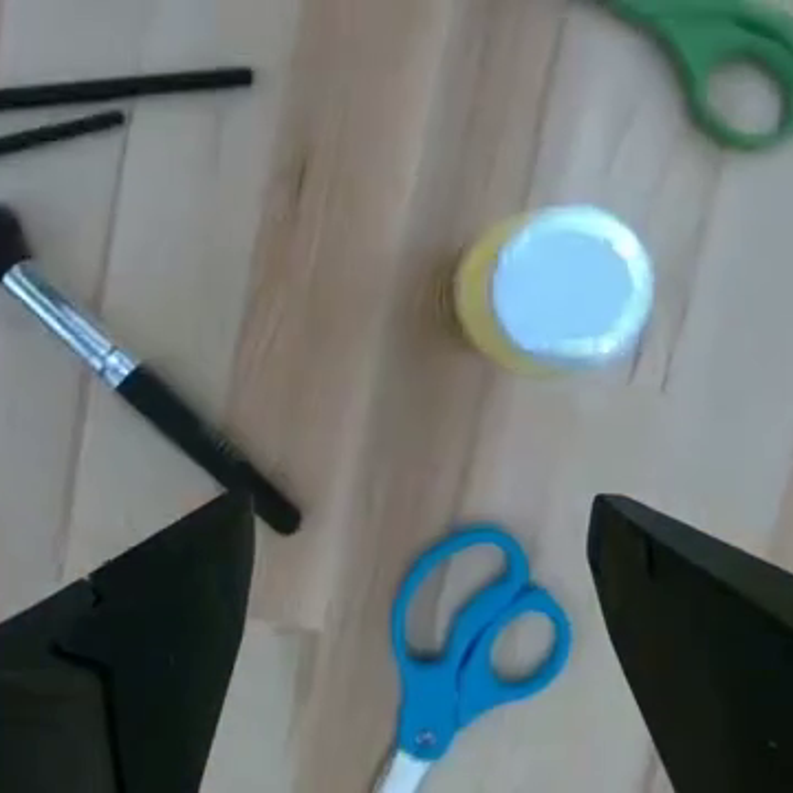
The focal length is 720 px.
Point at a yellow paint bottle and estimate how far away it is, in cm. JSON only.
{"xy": [556, 278], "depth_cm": 11.5}
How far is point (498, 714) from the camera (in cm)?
23.2
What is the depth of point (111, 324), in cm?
22.2
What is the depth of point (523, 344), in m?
0.117
